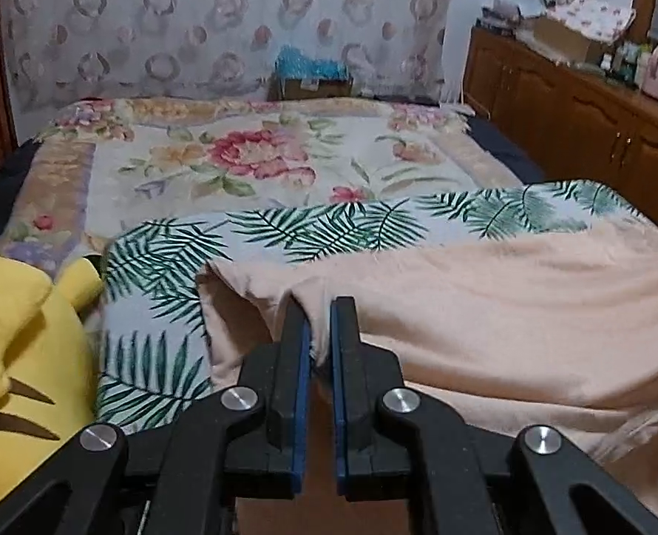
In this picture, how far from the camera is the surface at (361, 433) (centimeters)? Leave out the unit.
7.5

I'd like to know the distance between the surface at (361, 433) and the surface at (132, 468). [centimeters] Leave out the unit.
3.9

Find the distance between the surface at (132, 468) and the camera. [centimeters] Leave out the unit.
6.6

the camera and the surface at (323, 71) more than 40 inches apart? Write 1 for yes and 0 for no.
1

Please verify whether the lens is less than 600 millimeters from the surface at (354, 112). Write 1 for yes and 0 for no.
0

